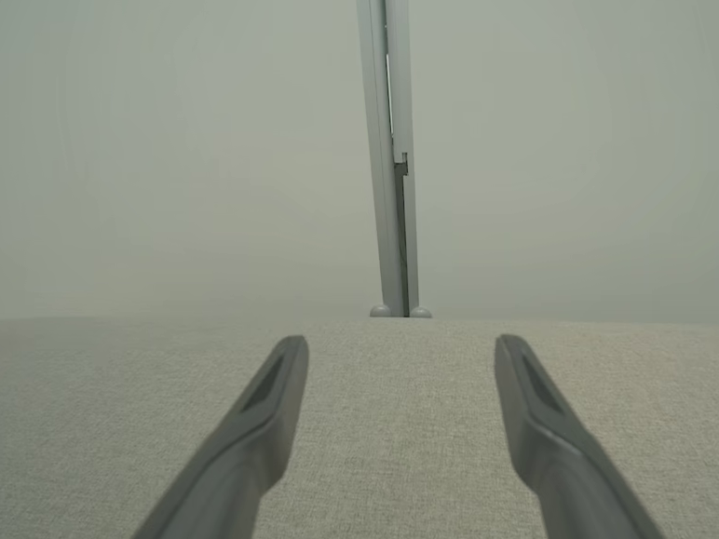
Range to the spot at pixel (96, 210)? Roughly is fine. Approx. 0.88 m.
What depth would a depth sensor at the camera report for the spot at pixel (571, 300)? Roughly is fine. Approx. 0.72 m.
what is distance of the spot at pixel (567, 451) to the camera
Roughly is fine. Approx. 0.07 m.
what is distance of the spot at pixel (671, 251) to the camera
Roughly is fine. Approx. 0.65 m.
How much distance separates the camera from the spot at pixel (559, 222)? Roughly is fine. Approx. 0.69 m.
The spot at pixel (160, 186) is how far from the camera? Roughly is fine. Approx. 0.84 m.
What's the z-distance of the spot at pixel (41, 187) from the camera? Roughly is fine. Approx. 0.89 m.
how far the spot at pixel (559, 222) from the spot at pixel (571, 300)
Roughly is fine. Approx. 0.13 m.
